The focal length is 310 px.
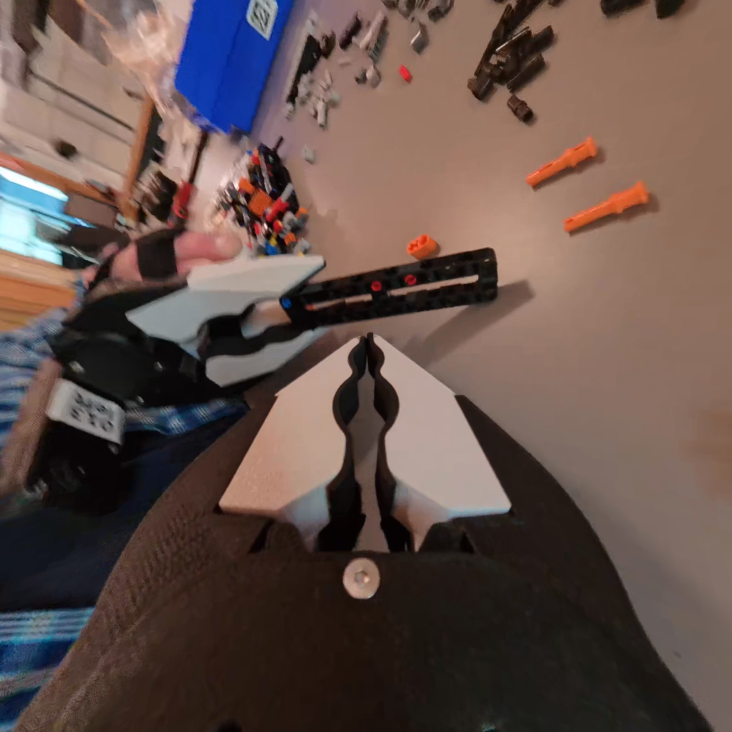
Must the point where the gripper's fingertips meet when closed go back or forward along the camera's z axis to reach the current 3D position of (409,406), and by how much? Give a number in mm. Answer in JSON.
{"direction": "back", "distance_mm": 62}

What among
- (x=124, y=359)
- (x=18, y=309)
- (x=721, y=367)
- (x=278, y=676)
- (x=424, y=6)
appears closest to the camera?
(x=278, y=676)

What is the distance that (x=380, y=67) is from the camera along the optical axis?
0.790 ft

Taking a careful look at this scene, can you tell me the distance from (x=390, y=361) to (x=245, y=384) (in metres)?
0.13

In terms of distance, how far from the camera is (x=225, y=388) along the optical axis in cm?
20.7

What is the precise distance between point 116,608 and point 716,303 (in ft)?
0.53

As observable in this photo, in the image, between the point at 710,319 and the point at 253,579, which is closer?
the point at 253,579

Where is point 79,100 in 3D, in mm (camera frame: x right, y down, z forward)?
(-3931, -3654, 4220)

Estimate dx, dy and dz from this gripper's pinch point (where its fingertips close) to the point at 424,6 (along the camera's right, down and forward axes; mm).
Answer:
(40, -234, 60)

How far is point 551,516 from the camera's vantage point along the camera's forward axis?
6.2 centimetres

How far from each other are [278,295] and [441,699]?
14.8 cm

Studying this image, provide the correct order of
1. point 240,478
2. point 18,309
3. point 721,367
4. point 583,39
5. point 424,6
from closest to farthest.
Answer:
point 240,478 → point 721,367 → point 583,39 → point 424,6 → point 18,309

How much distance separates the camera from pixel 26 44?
132.1 centimetres

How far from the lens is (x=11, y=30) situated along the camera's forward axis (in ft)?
4.19

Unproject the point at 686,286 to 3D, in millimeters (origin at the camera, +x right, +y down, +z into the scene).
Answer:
(102, -25, 97)

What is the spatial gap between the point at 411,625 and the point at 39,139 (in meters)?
6.88

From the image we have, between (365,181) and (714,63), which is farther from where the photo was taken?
(365,181)

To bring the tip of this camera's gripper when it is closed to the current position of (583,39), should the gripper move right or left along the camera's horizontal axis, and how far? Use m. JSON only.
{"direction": "right", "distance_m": 0.093}

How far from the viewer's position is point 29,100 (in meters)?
4.02

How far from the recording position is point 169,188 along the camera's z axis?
84.2 centimetres

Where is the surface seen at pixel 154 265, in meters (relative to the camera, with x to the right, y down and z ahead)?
(-0.119, -0.057, 0.173)

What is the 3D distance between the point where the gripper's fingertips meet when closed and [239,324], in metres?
0.10

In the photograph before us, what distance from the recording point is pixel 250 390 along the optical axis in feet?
1.03

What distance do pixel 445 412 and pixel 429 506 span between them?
0.03 metres

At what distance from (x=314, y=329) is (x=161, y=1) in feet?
1.65

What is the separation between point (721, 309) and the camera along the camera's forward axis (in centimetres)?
9.1

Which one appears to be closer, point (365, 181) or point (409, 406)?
point (409, 406)
